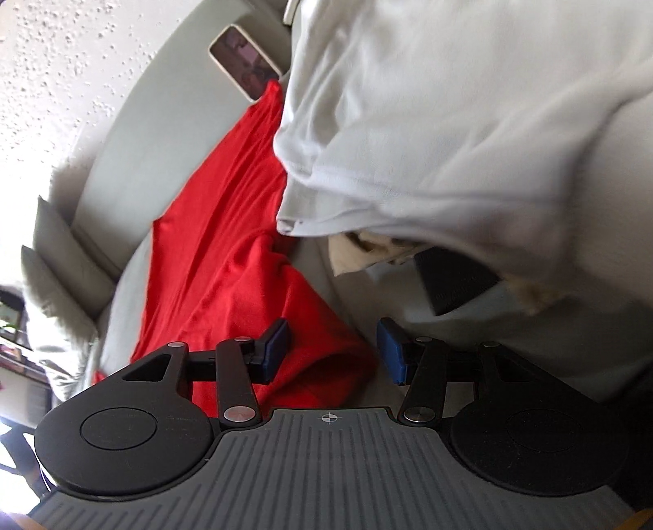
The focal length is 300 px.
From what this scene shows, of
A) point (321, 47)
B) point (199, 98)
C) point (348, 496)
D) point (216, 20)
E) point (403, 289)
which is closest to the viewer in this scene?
point (348, 496)

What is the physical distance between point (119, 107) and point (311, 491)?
35.72 inches

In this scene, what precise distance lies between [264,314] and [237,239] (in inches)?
5.29

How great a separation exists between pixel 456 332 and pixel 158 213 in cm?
76.4

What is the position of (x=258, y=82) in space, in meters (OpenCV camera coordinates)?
(-0.136, -0.315, 0.460)

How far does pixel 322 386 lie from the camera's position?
0.415 feet

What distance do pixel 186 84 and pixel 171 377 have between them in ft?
2.040

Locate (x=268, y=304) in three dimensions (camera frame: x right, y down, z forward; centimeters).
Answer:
(-3.8, 2.5, 17.1)

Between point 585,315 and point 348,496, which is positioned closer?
point 348,496

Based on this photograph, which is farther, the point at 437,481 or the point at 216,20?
the point at 216,20

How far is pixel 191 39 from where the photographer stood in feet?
1.393

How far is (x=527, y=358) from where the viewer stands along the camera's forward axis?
0.338 feet

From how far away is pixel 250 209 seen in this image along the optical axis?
0.953 feet

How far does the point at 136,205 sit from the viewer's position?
2.210 feet

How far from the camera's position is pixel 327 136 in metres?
0.099

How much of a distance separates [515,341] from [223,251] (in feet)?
0.867

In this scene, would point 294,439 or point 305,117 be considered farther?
point 305,117

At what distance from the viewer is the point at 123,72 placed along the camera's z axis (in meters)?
0.510

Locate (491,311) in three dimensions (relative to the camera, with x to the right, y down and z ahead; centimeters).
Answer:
(6.9, 2.2, 12.1)

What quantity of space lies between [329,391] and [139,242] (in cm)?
84.1

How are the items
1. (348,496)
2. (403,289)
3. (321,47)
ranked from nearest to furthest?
(348,496) < (321,47) < (403,289)

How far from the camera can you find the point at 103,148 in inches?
23.15

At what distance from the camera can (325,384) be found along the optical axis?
0.127 m
